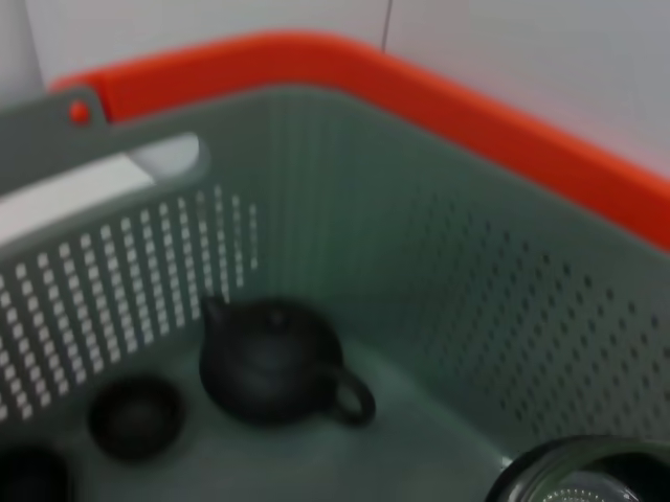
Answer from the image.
Input: is the surface at column 622, row 191 more distant from the lens than the surface at column 424, row 380
Answer in JSON.
Output: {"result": false}
Input: Compute the depth of the surface at column 76, row 429 in camera coordinates. (Unit: m) Answer in JSON.
Output: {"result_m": 0.347}
Input: Say the depth of the surface at column 164, row 203. (Unit: m) Answer in JSON.
Output: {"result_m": 0.316}
Input: Give the depth of the surface at column 428, row 451 relative to the camera. (Unit: m) Answer in JSON.
Output: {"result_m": 0.356}
Input: Depth of the surface at column 41, row 445 from the viewer? (Unit: m) Answer in JSON.
Output: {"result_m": 0.334}
Input: What is the depth value of the surface at column 186, row 427? (Unit: m) Answer in JSON.
Output: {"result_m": 0.354}
Input: If you measured straight from the surface at column 428, row 451 to the surface at column 424, row 380 with a ruler, what would you get? (Unit: m) Answer in JSON.
Output: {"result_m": 0.041}
